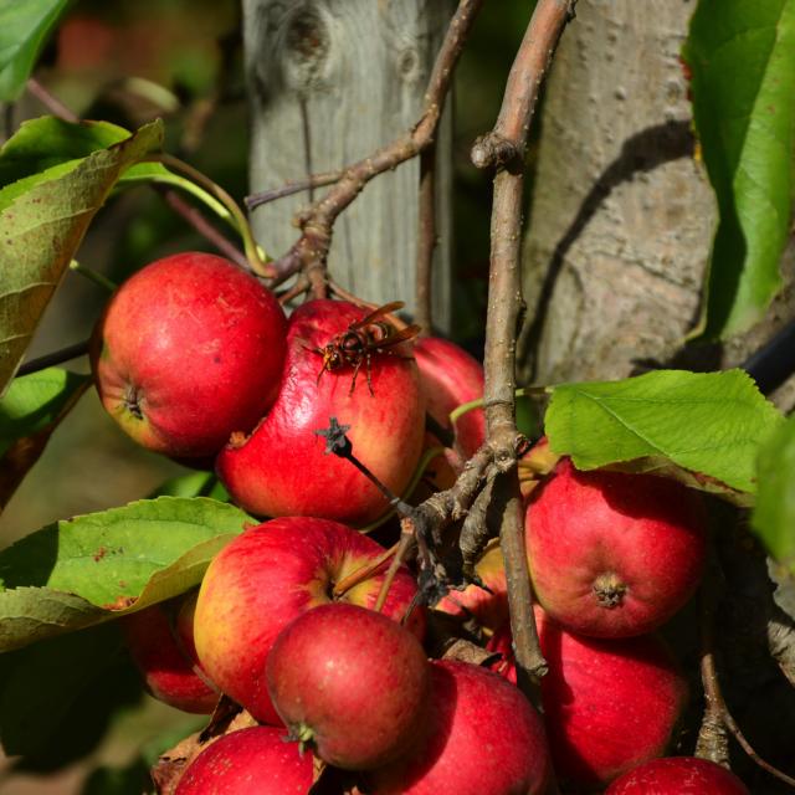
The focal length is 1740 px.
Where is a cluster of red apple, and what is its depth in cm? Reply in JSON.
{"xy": [317, 583], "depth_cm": 47.3}
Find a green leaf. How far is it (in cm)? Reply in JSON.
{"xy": [667, 425], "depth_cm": 47.7}
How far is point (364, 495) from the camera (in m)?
0.511
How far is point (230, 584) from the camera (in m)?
0.477
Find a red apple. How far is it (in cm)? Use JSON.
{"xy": [280, 596], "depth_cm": 47.0}
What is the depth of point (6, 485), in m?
0.562
